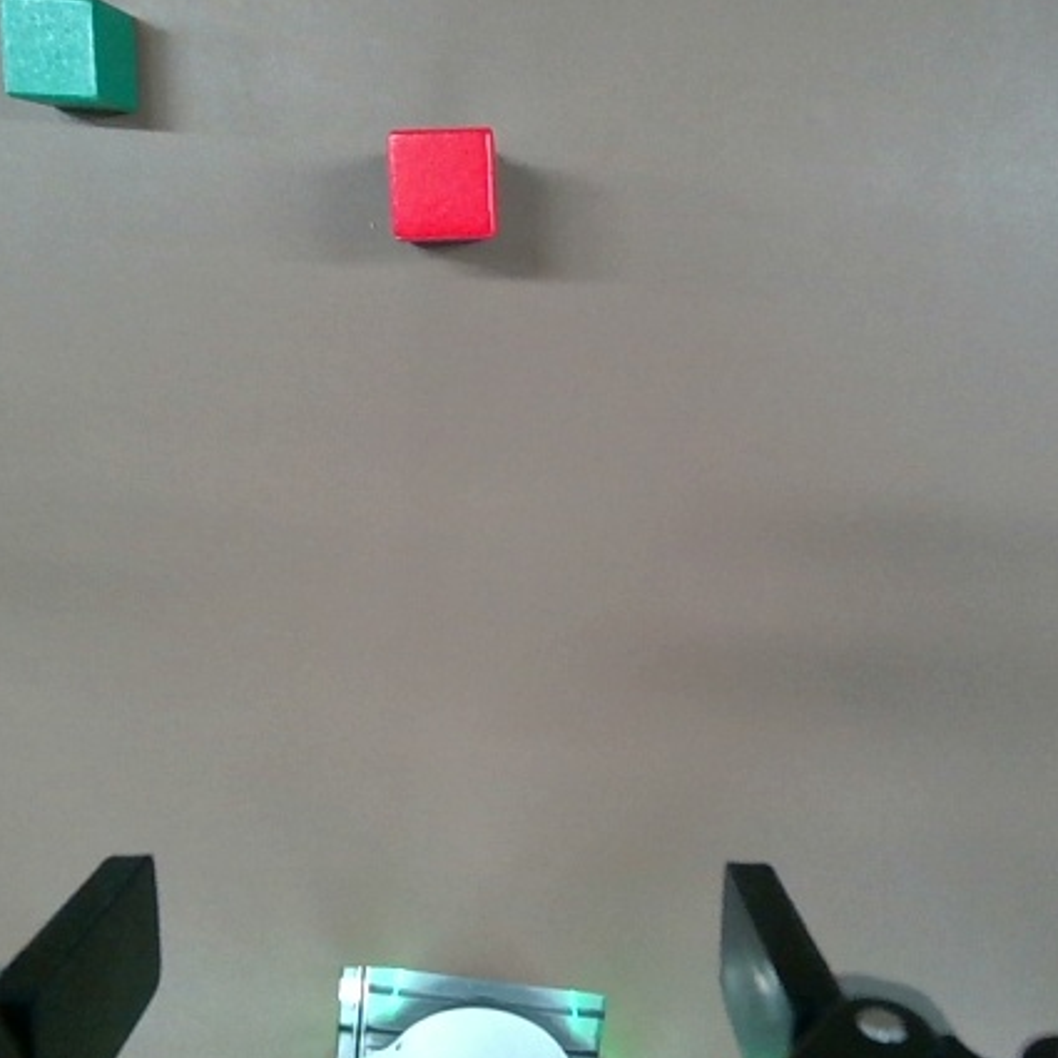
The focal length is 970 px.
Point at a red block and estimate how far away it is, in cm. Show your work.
Location: (444, 182)
Edges: (440, 127), (445, 241)
Apparent span = sqrt((445 - 440)^2 + (241 - 127)^2) = 114 px
True span ≈ 5.2 cm
Depth = focal length * true span / apparent span = 970 * 5.2 / 114 = 44.2 cm
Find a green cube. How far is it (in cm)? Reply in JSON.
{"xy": [65, 51], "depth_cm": 48.3}
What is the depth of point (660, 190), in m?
0.539
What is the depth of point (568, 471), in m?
0.587
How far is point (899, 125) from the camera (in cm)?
52.6
